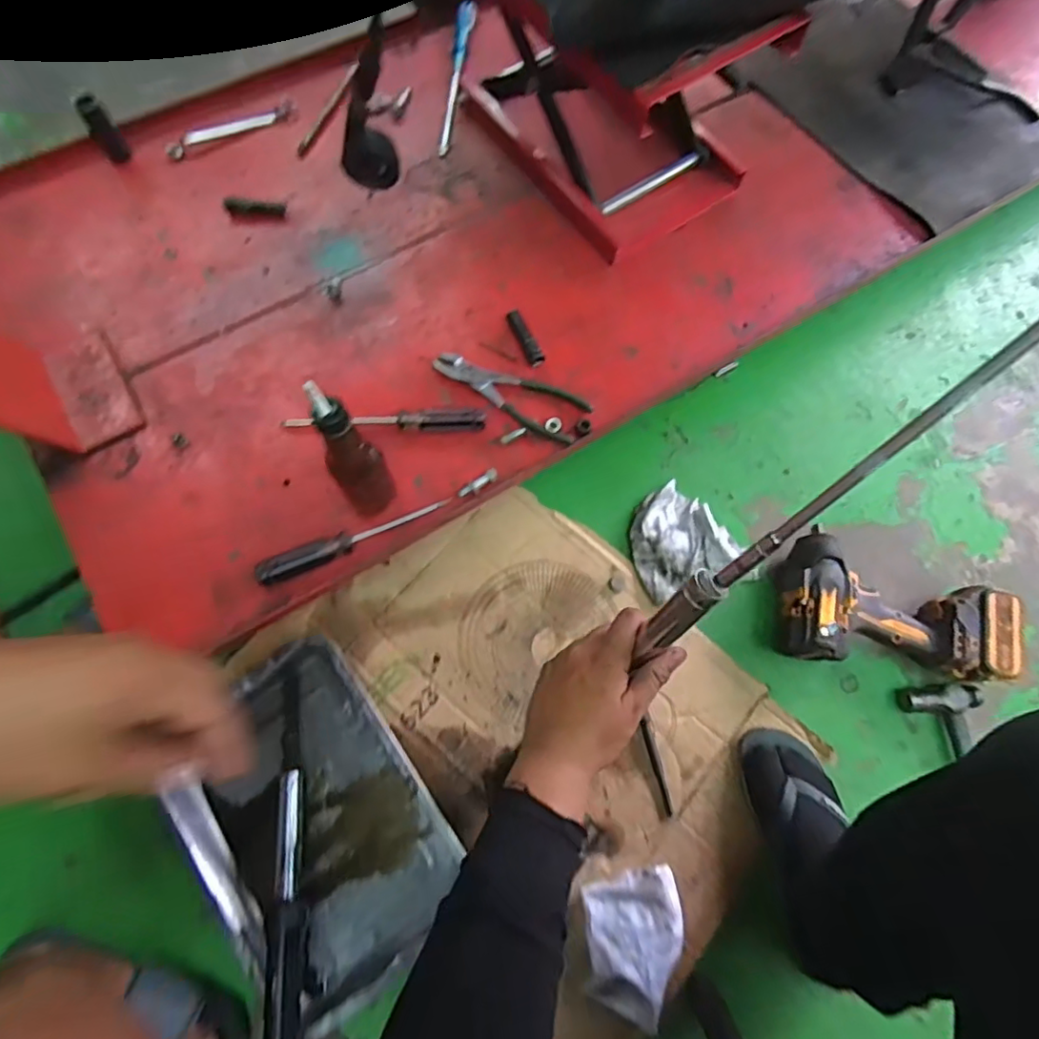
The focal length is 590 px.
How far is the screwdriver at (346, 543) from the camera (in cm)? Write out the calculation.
Opposite edges: (256, 579), (448, 500)
True size parallel to the image plane ~ 22.8 cm
Size in the image = sqrt((448 - 256)**2 + (579 - 500)**2) = 208 px
Depth = focal length * true size / size in the image = 590 * 22.8 / 208 = 64.7 cm
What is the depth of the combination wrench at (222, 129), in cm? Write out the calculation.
Opposite edges: (166, 152), (292, 107)
True size parallel to the image plane ~ 19.3 cm
Size in the image = sqrt((292 - 166)**2 + (152 - 107)**2) = 134 px
Depth = focal length * true size / size in the image = 590 * 19.3 / 134 = 85.0 cm
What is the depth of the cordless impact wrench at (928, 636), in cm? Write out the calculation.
Opposite edges: (772, 586), (1024, 621)
True size parallel to the image plane ~ 32.6 cm
Size in the image = sqrt((1024 - 772)**2 + (621 - 586)**2) = 254 px
Depth = focal length * true size / size in the image = 590 * 32.6 / 254 = 75.7 cm
